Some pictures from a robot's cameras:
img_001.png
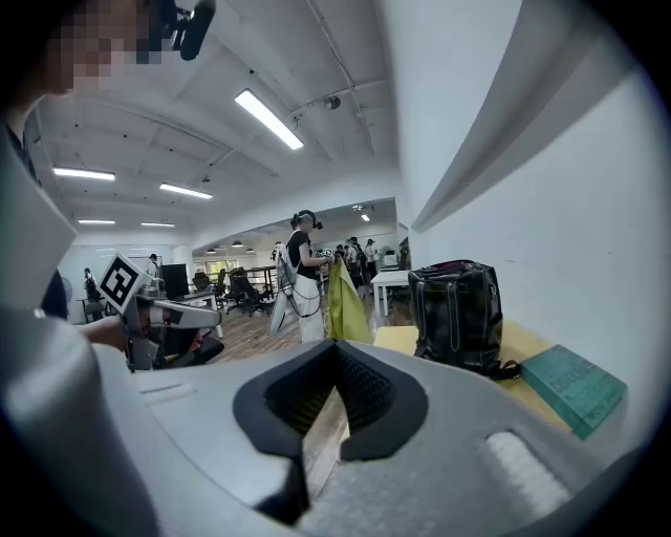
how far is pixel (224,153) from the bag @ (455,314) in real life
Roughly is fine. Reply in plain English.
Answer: The vector from the bag @ (455,314) to pixel (224,153) has a length of 372 centimeters.
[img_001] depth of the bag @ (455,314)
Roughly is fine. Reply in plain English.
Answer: The bag @ (455,314) lies at roughly 31 centimeters from the camera.
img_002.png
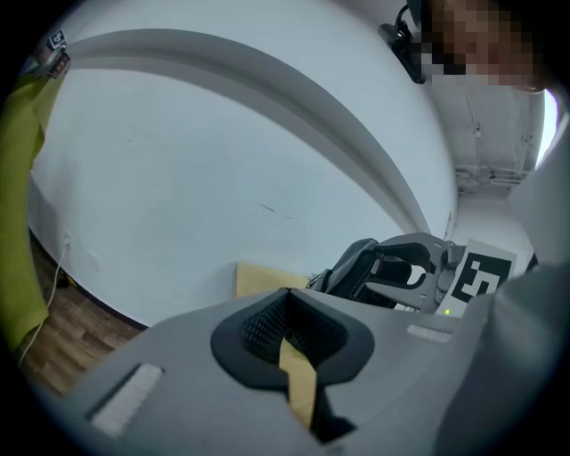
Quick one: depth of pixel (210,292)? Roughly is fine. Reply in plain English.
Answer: The camera is separated from pixel (210,292) by 54 centimeters.
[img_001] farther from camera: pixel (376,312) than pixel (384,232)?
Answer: no
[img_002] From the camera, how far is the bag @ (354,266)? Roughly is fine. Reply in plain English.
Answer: Looking through the camera, the bag @ (354,266) is about 23 centimeters away.
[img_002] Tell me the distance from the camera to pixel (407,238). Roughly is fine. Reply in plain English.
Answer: The distance from the camera to pixel (407,238) is 17 centimeters.
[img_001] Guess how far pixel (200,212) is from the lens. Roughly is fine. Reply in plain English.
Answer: As far as I can tell, pixel (200,212) is 425 centimeters from the camera.
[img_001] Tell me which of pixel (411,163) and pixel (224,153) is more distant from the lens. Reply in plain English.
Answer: Comparing pixel (224,153) and pixel (411,163), the more distant object is pixel (224,153).
